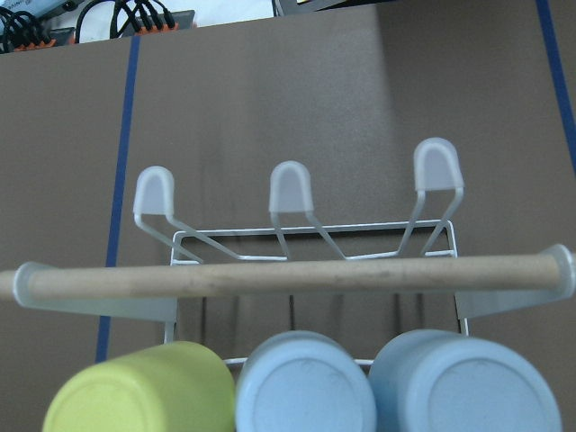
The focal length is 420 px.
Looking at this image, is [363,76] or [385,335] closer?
[385,335]

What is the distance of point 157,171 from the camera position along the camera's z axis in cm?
20.7

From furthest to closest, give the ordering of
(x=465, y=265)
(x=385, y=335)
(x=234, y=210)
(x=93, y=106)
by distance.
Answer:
(x=93, y=106)
(x=234, y=210)
(x=385, y=335)
(x=465, y=265)

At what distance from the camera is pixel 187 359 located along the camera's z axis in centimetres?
22.5

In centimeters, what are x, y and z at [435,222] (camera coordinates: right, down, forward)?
(11.6, 0.6, 33.1)

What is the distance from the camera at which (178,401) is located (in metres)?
0.185

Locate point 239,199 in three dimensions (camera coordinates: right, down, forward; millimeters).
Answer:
(-44, -14, 369)

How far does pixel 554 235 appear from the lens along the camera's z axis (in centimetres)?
32.2

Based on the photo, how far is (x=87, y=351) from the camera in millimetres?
348

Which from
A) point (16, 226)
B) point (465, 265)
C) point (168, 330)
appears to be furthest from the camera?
point (16, 226)

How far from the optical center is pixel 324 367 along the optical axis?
0.168 meters

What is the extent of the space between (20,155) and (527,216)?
18.58 inches

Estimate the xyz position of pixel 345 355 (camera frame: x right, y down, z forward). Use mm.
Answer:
(23, 59, 173)

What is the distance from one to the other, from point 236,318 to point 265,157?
0.143 metres

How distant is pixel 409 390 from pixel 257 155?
259 mm

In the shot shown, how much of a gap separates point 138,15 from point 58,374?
1.404 ft

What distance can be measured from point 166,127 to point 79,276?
25.0 centimetres

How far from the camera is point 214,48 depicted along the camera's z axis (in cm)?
42.2

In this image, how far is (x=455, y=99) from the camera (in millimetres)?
368

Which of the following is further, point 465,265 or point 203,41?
point 203,41

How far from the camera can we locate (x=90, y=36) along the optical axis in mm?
583

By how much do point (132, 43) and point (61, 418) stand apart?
38.1cm

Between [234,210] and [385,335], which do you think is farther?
[234,210]
